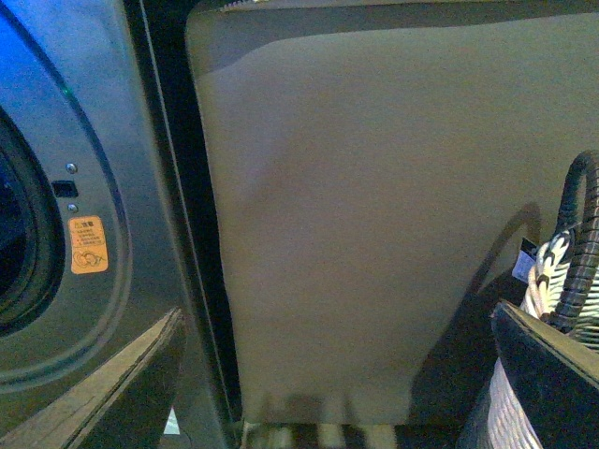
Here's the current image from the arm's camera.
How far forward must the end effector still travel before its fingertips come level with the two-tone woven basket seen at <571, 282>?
About 8.5 cm
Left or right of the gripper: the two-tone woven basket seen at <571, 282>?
Right
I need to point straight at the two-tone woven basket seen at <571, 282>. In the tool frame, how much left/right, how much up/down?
Right: 14.1 cm; down: 5.7 cm
